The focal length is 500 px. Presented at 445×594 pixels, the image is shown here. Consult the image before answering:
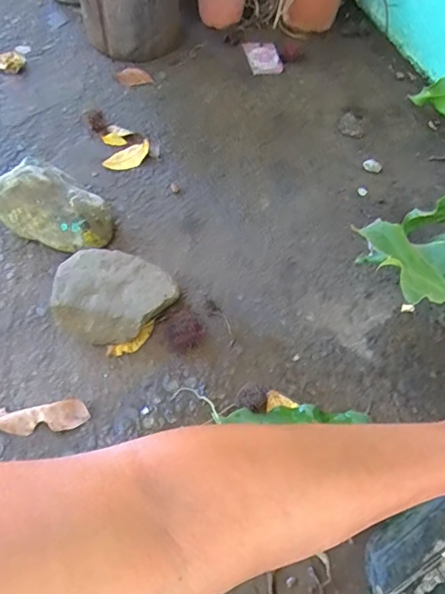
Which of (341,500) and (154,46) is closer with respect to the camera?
(341,500)

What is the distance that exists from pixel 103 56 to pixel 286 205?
53.7 centimetres

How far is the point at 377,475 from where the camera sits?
0.253 m

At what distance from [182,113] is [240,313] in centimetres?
47.6

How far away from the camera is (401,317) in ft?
2.503

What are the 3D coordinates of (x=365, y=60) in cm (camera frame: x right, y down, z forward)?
(32.3, -53.6, 110.0)

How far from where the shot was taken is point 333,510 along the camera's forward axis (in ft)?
0.784

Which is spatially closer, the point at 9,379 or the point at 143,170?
the point at 9,379

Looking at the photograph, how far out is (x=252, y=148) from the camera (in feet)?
3.119

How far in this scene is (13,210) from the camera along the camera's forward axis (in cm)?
76.5

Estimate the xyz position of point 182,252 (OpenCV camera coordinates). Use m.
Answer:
(-0.065, -0.074, 0.815)

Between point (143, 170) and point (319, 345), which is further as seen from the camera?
point (143, 170)

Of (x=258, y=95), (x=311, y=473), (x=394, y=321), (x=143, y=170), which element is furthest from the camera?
(x=258, y=95)

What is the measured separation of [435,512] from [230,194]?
1.972 feet

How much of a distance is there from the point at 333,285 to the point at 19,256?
0.508m

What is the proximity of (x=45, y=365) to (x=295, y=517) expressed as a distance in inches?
22.20

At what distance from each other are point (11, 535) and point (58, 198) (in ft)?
2.108

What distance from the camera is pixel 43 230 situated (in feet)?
2.576

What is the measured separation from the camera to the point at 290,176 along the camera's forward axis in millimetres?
914

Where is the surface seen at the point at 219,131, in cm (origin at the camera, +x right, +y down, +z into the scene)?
(-0.6, -32.6, 96.8)

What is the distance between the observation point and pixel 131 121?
0.964 metres

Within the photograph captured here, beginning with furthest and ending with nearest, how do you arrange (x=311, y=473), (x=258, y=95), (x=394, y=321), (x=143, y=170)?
(x=258, y=95) → (x=143, y=170) → (x=394, y=321) → (x=311, y=473)

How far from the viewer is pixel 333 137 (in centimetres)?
96.5
